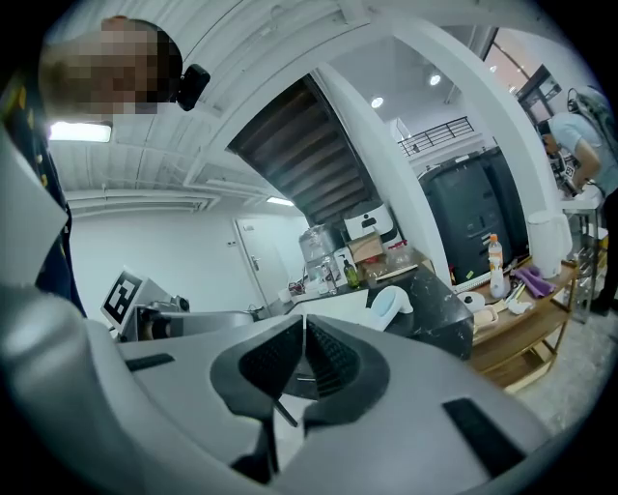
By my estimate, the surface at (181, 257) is 6.0 ft from the camera.
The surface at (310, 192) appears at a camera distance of 8.1 ft.
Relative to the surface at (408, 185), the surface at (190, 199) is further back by 3.8 ft.
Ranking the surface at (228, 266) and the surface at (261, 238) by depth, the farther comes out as the surface at (261, 238).
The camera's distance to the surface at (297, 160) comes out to 6.3 ft.
